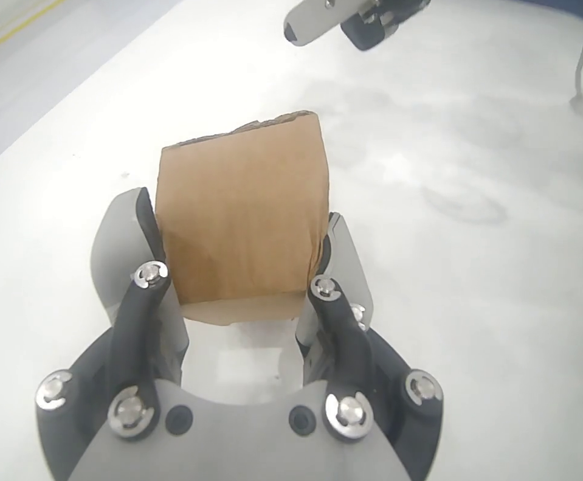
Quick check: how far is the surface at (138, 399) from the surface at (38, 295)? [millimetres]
235 millimetres
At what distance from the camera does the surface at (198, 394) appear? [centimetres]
18.7 centimetres
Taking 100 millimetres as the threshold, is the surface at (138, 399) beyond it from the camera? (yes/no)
No
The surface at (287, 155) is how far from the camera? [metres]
0.127 metres
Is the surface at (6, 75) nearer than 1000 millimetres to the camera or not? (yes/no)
No
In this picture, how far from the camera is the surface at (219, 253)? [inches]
4.5 inches
